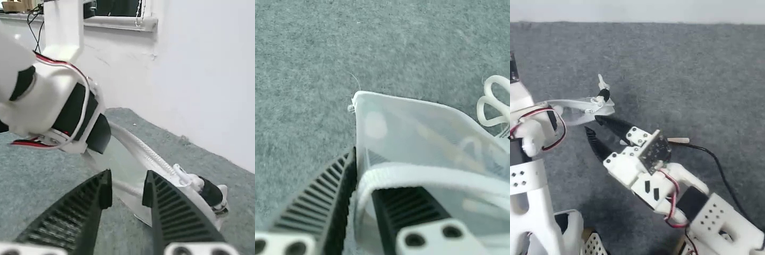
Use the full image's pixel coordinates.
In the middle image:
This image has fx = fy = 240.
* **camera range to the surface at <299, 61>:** 348 mm
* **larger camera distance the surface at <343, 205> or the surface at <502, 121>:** The surface at <502, 121>
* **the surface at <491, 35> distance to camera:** 399 mm
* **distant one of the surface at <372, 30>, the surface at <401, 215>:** The surface at <372, 30>
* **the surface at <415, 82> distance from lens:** 353 mm
